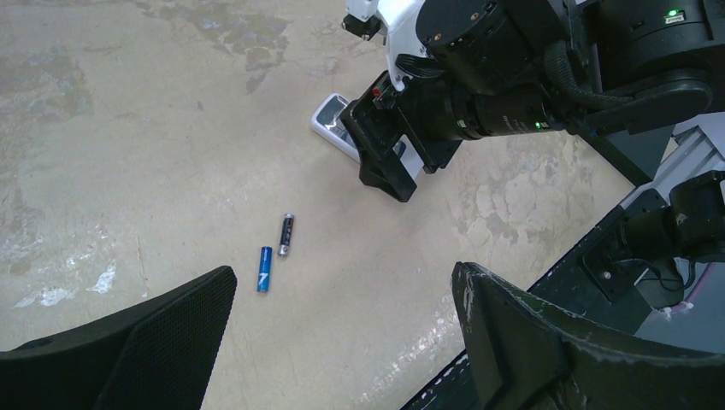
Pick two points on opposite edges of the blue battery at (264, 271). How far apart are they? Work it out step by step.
Actual size ≈ 4.2 cm
Edges: (262, 292), (267, 247)
Size in the image = √((267 − 262)² + (292 − 247)²) = 45 px
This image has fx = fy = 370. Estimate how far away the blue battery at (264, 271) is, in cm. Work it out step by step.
Distance from the camera = focal length × actual size / size in the image = 370 × 4.2 / 45 = 34.5 cm
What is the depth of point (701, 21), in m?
0.176
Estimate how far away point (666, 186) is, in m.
0.558
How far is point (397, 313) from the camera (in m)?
0.380
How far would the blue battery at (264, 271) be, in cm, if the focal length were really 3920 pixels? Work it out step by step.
Distance from the camera = focal length × actual size / size in the image = 3920 × 4.2 / 45 = 365.9 cm
